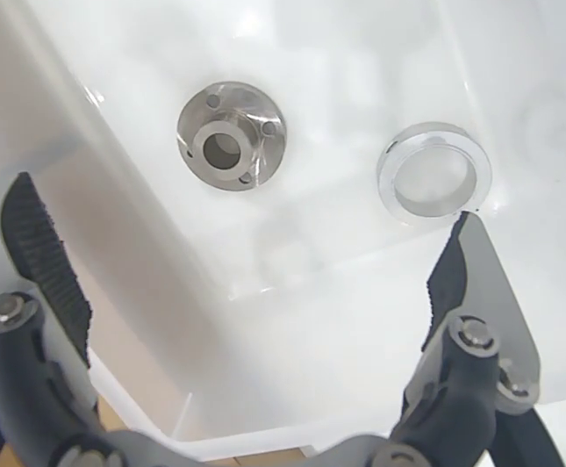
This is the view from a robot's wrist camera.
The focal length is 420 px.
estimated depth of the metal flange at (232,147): 19.7 cm
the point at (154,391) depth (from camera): 20.7 cm
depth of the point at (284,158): 21.7 cm
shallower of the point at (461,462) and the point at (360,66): the point at (461,462)
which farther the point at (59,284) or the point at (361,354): the point at (361,354)
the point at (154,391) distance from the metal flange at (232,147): 12.5 cm
